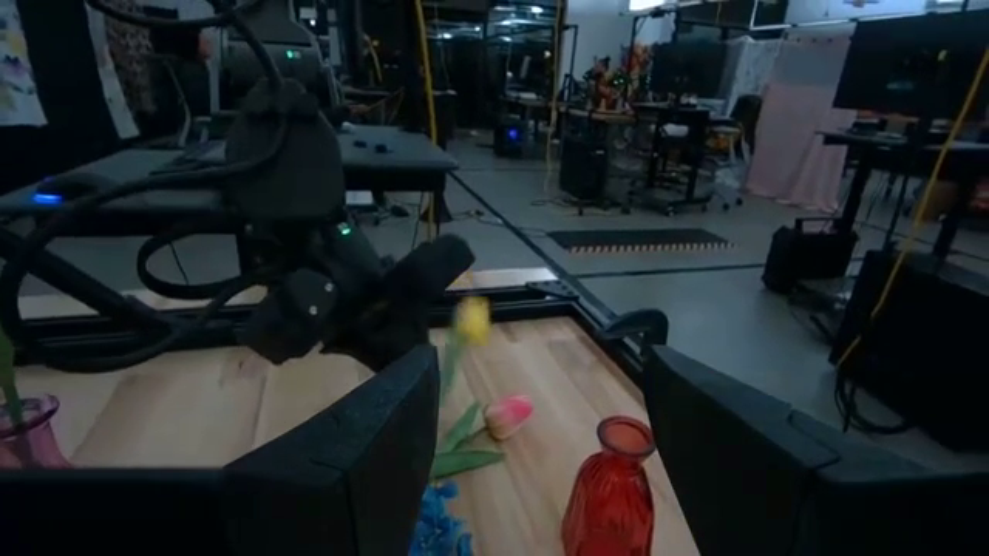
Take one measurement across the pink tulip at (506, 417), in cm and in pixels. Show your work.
Real size ≈ 4.5 cm
Opposite edges: (487, 426), (532, 406)
Apparent size = √((532 − 487)² + (426 − 406)²) = 49 px
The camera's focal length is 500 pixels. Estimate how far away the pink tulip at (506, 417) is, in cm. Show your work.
Distance from the camera = focal length × real size ÷ apparent size = 500 × 4.5 ÷ 49 = 45.9 cm
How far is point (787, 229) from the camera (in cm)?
285.8
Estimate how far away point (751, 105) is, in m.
4.770
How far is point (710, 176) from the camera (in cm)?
499.5
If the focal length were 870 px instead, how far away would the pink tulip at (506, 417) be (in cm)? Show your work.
Distance from the camera = focal length × real size ÷ apparent size = 870 × 4.5 ÷ 49 = 79.9 cm
